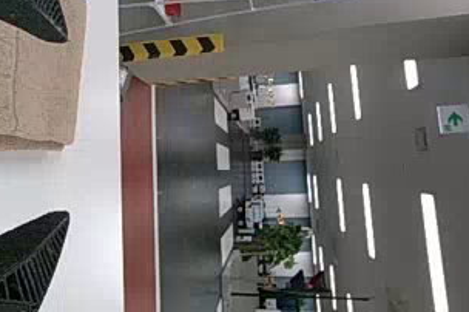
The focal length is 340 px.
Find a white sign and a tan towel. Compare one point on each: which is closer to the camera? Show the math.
White sign: at (454, 115), depth ~ 264.8 cm
Tan towel: at (2, 76), depth ~ 27.4 cm
Compare the depths: 27.4 < 264.8
Closer to the camera: tan towel
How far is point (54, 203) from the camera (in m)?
0.385
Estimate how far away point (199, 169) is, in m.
5.132
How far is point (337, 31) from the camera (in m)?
2.055
